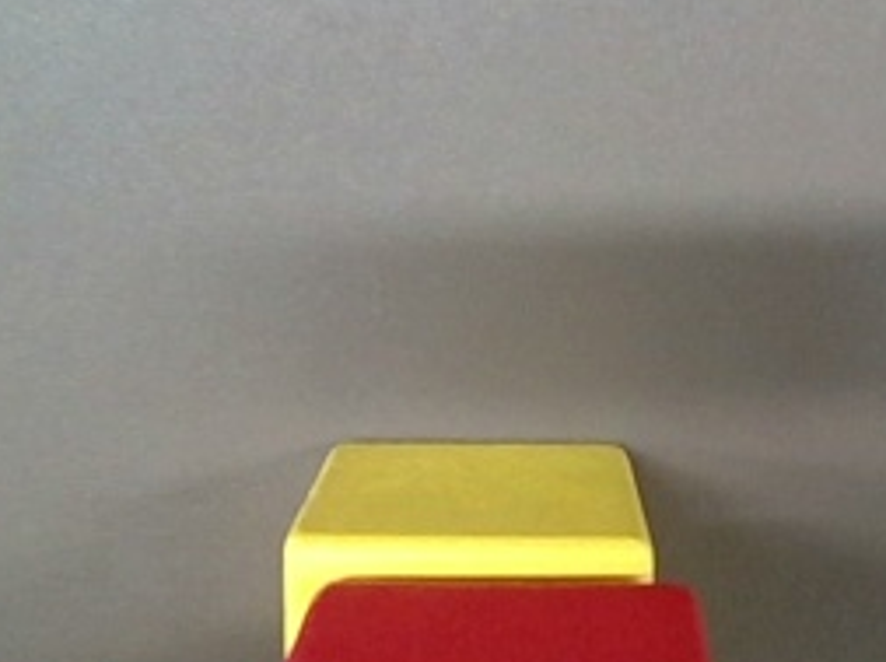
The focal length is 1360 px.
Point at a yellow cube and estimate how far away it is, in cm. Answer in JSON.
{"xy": [400, 509], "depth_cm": 19.7}
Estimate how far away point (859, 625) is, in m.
0.236
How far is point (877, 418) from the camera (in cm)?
23.0
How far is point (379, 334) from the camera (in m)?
0.225
